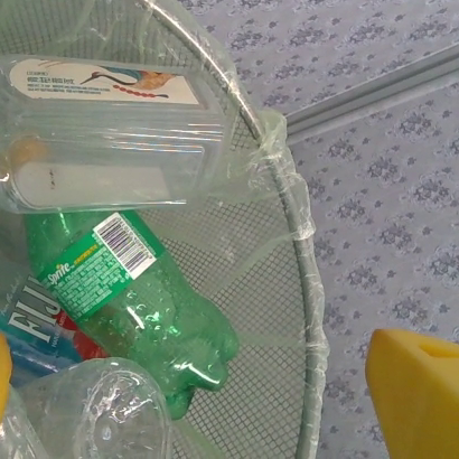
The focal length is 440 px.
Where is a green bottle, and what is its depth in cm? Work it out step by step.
Location: (105, 268)
Edges: (86, 333), (173, 259)
Size in pixels = √((173 − 86)² + (333 − 259)²) = 114 px
True size ≈ 5.7 cm
Depth = focal length × true size ÷ size in pixels = 440 × 5.7 ÷ 114 = 22.0 cm
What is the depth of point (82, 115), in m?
0.180
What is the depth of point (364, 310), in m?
0.704
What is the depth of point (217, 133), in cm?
19.3
